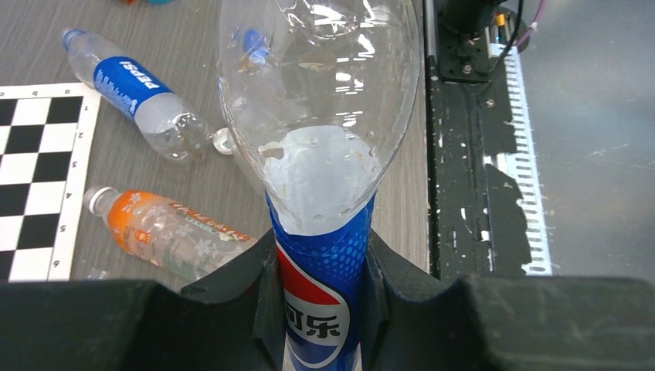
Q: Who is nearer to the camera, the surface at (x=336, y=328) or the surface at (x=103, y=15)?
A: the surface at (x=336, y=328)
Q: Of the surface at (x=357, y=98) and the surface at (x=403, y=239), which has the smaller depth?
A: the surface at (x=357, y=98)
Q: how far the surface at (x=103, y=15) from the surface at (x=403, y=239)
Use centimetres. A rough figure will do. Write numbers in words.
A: forty-nine centimetres
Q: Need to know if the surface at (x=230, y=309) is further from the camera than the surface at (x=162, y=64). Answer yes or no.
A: no
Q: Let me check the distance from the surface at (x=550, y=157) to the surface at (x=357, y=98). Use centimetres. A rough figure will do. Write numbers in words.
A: forty-three centimetres
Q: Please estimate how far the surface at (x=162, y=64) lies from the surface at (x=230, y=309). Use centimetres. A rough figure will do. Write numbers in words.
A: forty-six centimetres
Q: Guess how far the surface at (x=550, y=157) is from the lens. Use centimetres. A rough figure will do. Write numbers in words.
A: forty-one centimetres
